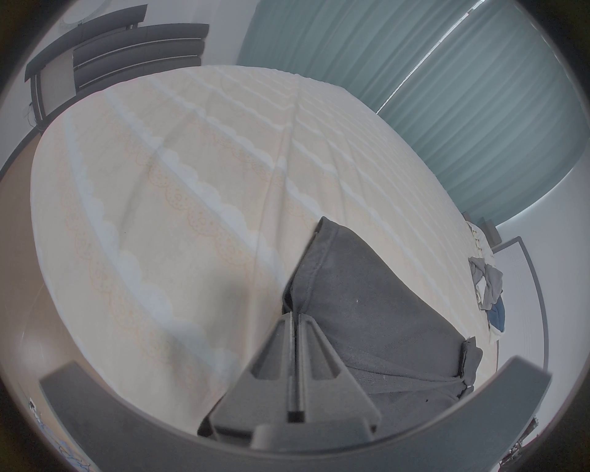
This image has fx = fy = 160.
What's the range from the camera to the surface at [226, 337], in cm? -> 8.0cm.
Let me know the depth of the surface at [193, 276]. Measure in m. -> 0.087m.
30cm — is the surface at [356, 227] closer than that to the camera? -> Yes.
